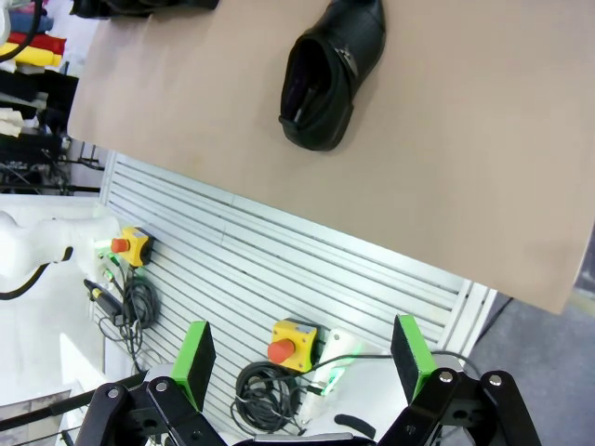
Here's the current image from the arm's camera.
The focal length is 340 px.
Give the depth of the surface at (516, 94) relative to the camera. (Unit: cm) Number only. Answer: 33.4
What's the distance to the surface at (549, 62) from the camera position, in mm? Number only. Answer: 306
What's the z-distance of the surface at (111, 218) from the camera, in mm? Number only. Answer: 869
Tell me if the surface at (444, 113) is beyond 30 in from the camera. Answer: No.
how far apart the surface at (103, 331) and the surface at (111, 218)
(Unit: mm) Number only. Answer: 360
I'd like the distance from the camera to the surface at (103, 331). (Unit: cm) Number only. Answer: 91.3
